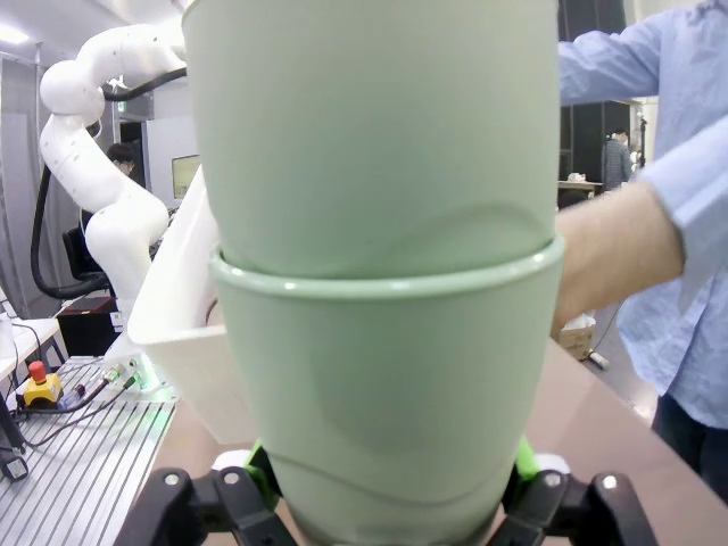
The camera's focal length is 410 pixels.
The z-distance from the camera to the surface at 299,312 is 6.0 centimeters.
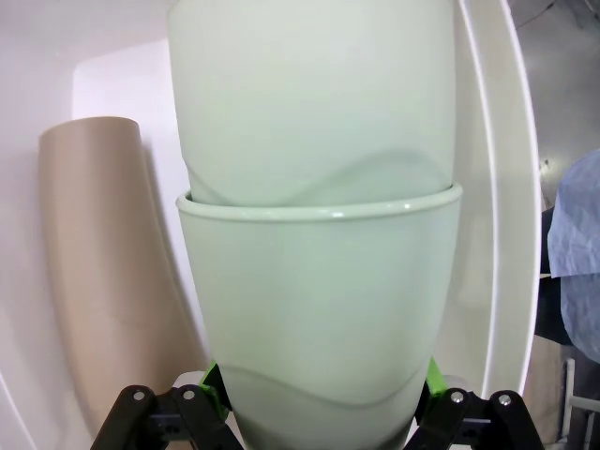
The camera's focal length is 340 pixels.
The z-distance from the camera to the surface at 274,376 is 7.2 centimeters.
